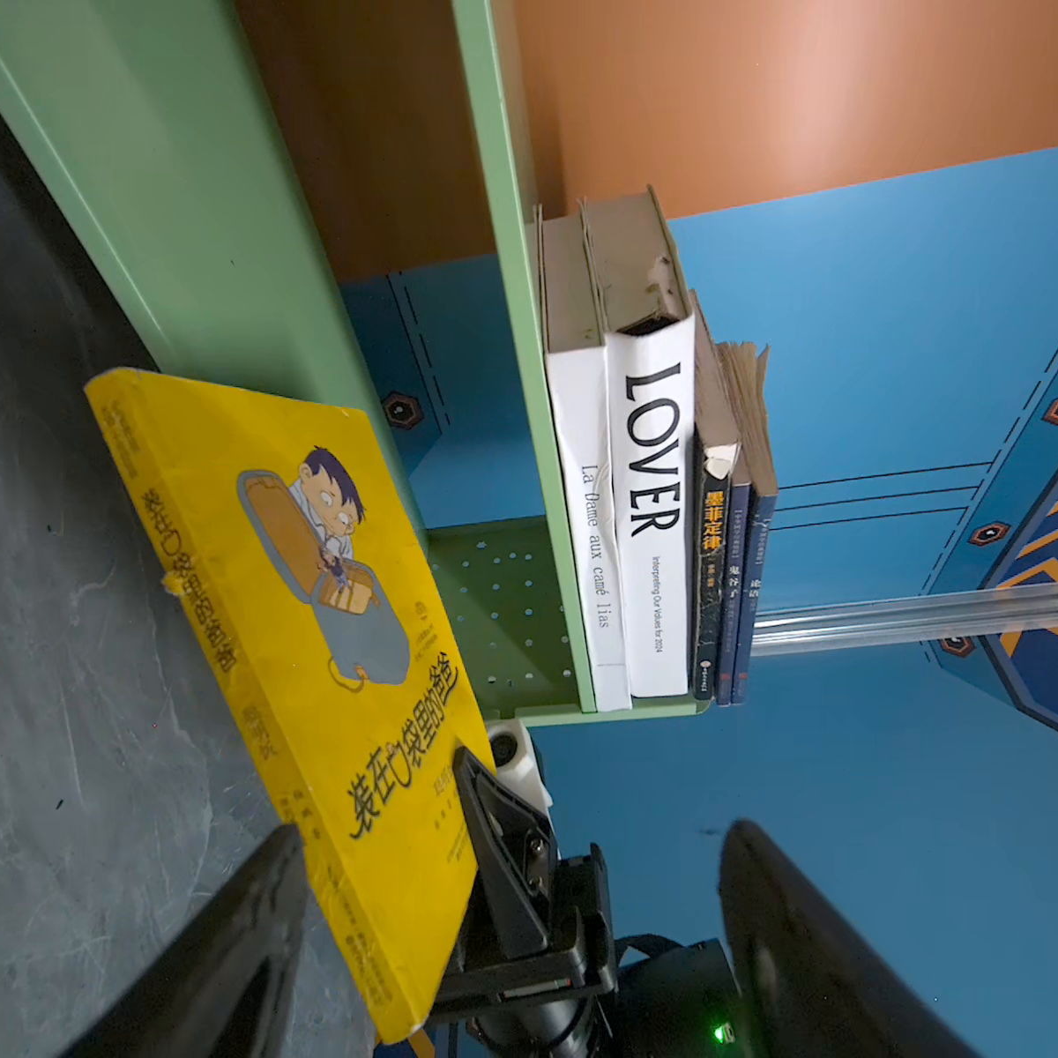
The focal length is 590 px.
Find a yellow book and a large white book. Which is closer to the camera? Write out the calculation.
Yellow book: at (260, 487), depth ~ 20.6 cm
Large white book: at (571, 317), depth ~ 26.4 cm
Depths: 20.6 < 26.4
Closer: yellow book
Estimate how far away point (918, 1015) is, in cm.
6.1
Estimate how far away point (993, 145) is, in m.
0.433
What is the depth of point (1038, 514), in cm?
72.8
